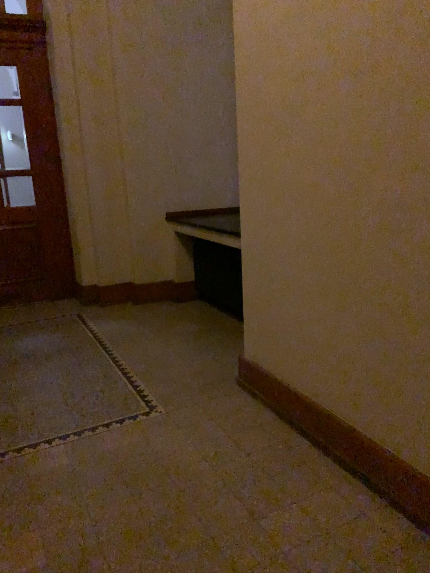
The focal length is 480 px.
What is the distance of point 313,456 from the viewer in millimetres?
2336

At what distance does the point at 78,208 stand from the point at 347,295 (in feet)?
11.5

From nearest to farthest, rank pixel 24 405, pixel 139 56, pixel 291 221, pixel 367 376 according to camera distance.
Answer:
pixel 367 376, pixel 291 221, pixel 24 405, pixel 139 56

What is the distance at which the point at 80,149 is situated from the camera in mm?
4754

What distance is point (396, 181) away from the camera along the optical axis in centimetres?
177

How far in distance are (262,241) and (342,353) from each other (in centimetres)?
81

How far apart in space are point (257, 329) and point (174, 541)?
133cm

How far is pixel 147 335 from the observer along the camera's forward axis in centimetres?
412

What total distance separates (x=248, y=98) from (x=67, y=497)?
2181mm

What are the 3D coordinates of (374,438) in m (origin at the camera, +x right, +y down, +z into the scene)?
(0.70, 0.69, 2.08)

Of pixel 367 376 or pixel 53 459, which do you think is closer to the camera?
pixel 367 376

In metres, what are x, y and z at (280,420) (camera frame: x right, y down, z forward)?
(0.37, 0.79, 2.68)

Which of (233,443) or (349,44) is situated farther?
(233,443)

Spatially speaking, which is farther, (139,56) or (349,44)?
(139,56)

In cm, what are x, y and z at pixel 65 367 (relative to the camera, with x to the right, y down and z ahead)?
(-110, 64, 353)

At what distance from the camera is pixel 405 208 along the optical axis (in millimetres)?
1749

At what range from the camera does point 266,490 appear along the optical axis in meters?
2.12

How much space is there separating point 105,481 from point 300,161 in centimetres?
177

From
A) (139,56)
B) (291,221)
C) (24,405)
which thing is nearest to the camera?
(291,221)

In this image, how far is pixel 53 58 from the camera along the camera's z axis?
4.58 m

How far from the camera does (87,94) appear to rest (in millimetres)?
4629

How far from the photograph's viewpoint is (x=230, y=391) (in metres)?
3.07

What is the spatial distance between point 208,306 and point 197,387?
168 centimetres
